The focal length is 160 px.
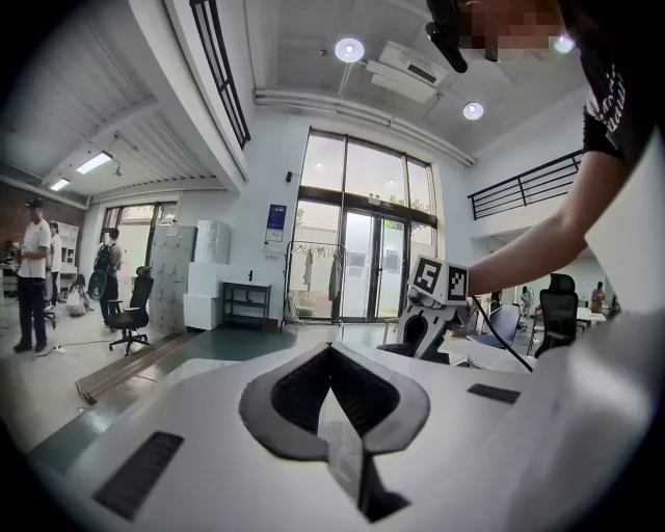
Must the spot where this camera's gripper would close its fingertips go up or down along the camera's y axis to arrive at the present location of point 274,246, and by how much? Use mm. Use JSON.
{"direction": "up", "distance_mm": 402}

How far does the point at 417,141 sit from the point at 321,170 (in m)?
2.667

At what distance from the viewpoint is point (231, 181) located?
6.746 feet

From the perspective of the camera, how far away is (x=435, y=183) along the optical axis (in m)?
3.342

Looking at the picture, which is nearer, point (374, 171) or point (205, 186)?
point (205, 186)

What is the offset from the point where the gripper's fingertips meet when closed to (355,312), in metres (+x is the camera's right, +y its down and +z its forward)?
(0.550, 0.860, 2.984)

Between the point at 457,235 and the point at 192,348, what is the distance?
17.972 ft

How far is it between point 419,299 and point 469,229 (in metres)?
4.859

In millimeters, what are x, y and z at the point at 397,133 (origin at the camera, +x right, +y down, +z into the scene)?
(1675, -3255, 2944)

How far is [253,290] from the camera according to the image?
217.8cm

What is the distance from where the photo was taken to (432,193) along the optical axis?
11.262 feet

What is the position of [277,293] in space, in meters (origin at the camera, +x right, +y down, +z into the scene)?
(-0.847, 0.441, 2.555)

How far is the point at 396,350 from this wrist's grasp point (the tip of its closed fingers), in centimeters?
19.2

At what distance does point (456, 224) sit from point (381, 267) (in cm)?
237.5

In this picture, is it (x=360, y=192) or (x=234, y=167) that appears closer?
(x=234, y=167)

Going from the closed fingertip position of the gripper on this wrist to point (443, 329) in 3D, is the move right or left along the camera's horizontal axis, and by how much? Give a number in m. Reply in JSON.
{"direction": "right", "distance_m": 0.179}

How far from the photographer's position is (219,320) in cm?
212.2

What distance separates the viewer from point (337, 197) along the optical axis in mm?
3010

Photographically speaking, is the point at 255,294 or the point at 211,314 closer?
the point at 211,314

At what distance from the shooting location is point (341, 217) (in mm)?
3028

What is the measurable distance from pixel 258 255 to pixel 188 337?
1651 mm

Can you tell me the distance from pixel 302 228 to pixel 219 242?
4.812 ft

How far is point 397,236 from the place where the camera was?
3.273 m

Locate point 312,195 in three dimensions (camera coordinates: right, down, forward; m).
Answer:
(-0.316, -1.405, 2.911)

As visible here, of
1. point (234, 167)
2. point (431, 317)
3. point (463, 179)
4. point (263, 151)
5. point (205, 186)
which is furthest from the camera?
point (463, 179)

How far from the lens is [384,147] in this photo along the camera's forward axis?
326.1cm

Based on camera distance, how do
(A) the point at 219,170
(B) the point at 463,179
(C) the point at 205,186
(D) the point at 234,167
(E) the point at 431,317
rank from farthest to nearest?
(B) the point at 463,179 > (C) the point at 205,186 > (D) the point at 234,167 > (A) the point at 219,170 > (E) the point at 431,317
